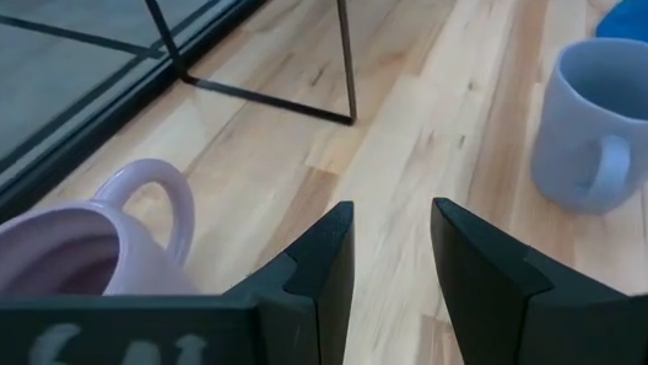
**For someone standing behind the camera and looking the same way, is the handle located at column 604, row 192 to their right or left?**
right

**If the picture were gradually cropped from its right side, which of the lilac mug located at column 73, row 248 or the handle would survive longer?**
the lilac mug

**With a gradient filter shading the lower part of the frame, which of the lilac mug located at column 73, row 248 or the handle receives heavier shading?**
the lilac mug

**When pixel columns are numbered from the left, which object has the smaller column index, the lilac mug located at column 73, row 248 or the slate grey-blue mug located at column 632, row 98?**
the lilac mug

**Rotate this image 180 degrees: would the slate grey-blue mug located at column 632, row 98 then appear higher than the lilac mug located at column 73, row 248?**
no

